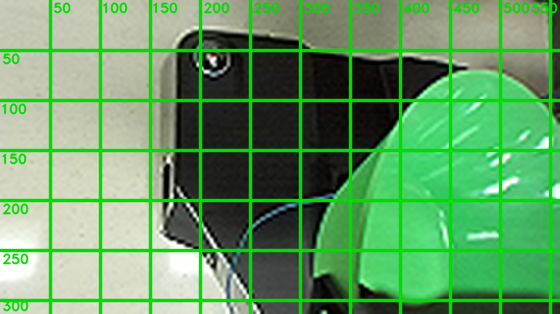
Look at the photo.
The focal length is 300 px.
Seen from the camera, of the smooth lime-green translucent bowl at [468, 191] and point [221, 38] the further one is point [221, 38].
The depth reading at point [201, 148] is 43.2 cm.
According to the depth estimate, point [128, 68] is 70.9 cm from the camera.
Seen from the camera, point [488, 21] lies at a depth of 110.4 cm.
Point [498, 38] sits 111.2 cm from the camera.
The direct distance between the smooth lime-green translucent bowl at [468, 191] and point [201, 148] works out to 33.4 cm.
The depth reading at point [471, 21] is 107.6 cm.
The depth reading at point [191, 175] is 41.8 cm.
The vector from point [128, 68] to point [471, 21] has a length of 113.5 cm.
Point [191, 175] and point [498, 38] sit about 124.7 cm from each other.
